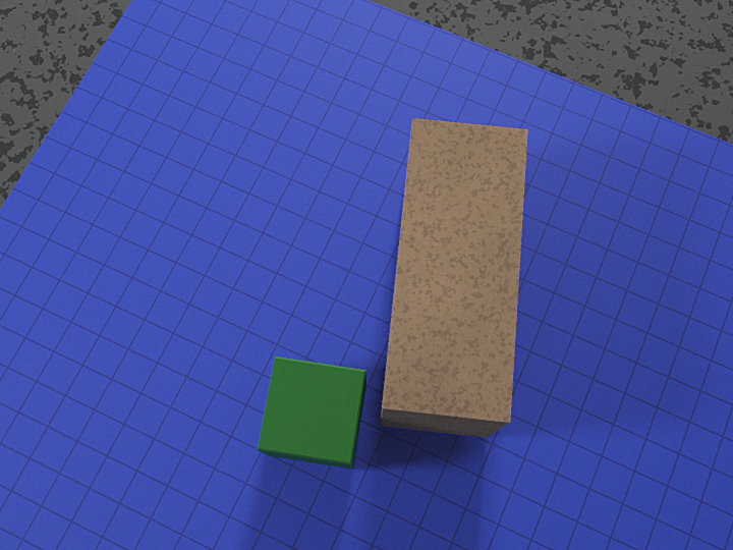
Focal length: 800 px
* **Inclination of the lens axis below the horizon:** 73 degrees
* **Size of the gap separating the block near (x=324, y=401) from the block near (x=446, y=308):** 0.8 cm
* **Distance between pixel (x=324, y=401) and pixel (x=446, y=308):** 6.0 cm
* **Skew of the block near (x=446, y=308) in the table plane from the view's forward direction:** 7 degrees
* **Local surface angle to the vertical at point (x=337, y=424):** 90 degrees
